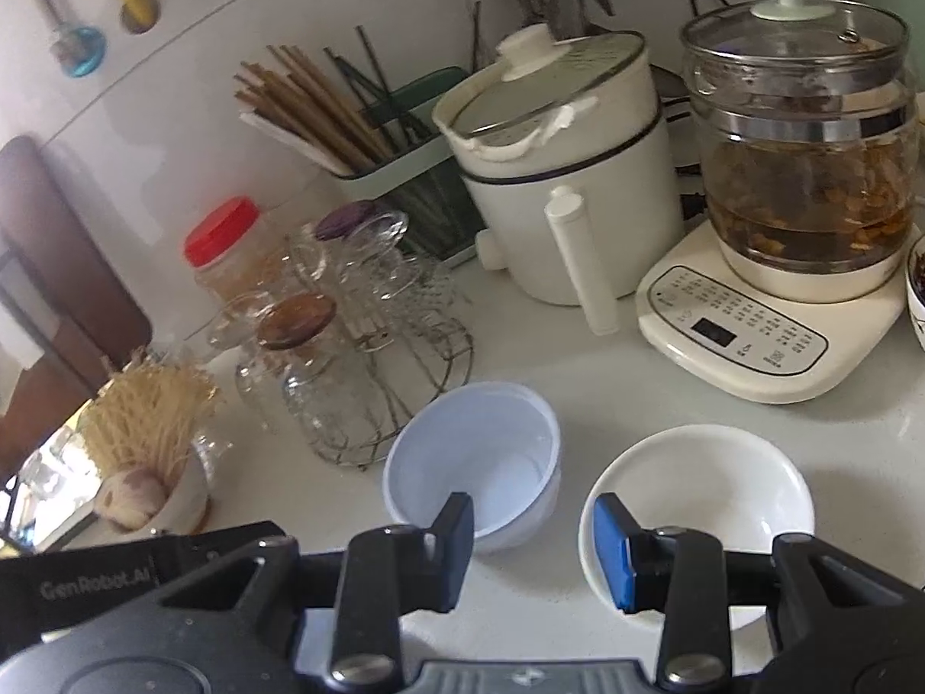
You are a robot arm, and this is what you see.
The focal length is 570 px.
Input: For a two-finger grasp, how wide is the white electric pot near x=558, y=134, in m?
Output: Close to 0.154 meters.
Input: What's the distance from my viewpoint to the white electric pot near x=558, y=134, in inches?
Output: I'd say 13.8 inches.
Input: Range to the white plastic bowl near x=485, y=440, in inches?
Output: About 15.3 inches.
